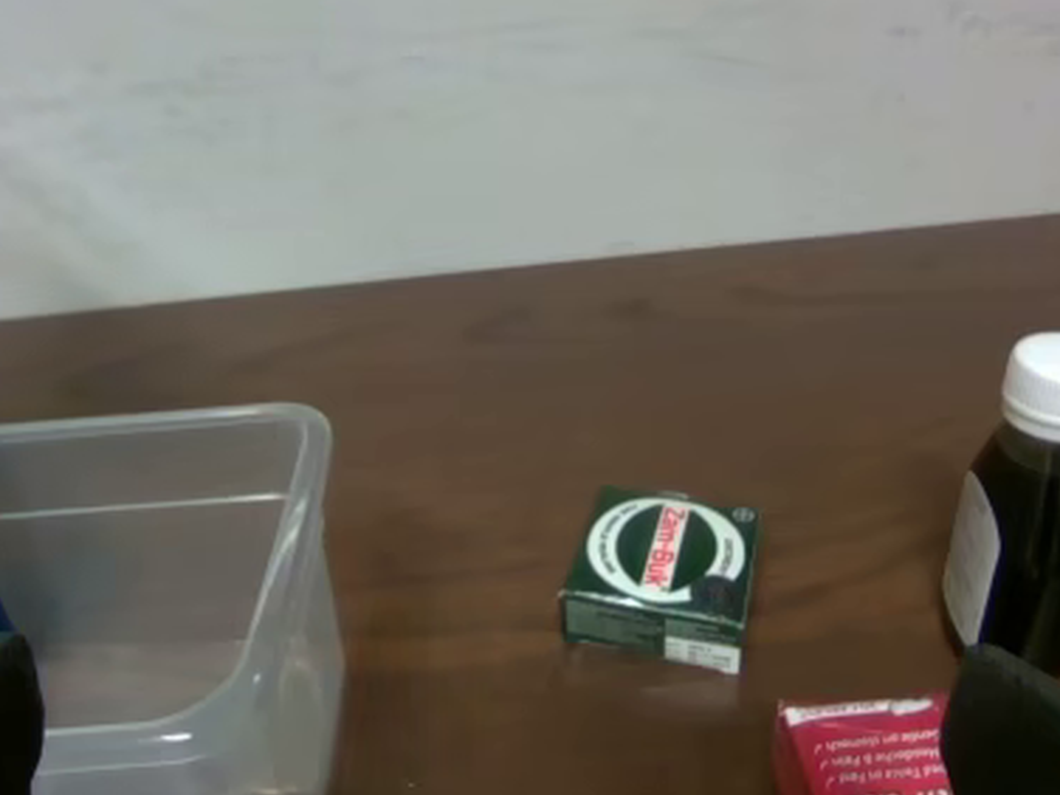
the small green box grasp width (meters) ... 0.060
